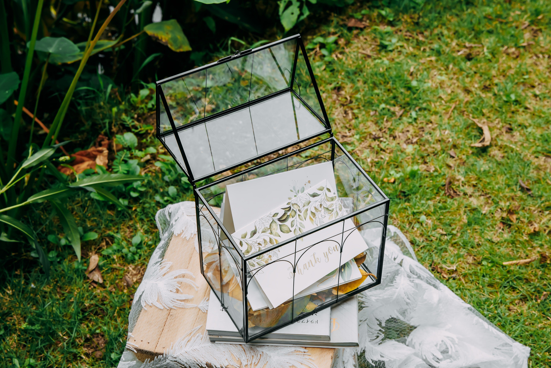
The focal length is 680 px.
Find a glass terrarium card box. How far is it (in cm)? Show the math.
Pixel: (271, 187)
Opposite edges: (222, 59), (317, 310)
Size in pixels = sqrt((317 - 222)**2 + (310 - 59)**2) = 268 px
Real size ~ 40.9 cm
Distance from the camera = focal length * real size / size in pixels = 680 * 40.9 / 268 = 103.8 cm
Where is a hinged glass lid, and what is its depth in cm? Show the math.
Pixel: (239, 107)
Opposite edges: (158, 137), (314, 81)
Size in pixels = sqrt((314 - 158)**2 + (137 - 81)**2) = 166 px
Real size ~ 25.4 cm
Distance from the camera = focal length * real size / size in pixels = 680 * 25.4 / 166 = 104.0 cm
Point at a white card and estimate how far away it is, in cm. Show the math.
Pixel: (302, 249)
Opposite edges: (255, 277), (342, 207)
Size in pixels = sqrt((342 - 255)**2 + (277 - 207)**2) = 112 px
Real size ~ 16.4 cm
Distance from the camera = focal length * real size / size in pixels = 680 * 16.4 / 112 = 99.6 cm
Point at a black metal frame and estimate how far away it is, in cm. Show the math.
Pixel: (253, 167)
Opposite edges: (220, 59), (317, 310)
Size in pixels = sqrt((317 - 220)**2 + (310 - 59)**2) = 269 px
Real size ~ 39.7 cm
Distance from the camera = focal length * real size / size in pixels = 680 * 39.7 / 269 = 100.4 cm
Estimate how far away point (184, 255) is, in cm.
117.0
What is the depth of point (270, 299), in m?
0.963
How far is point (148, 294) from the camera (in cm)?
112.2
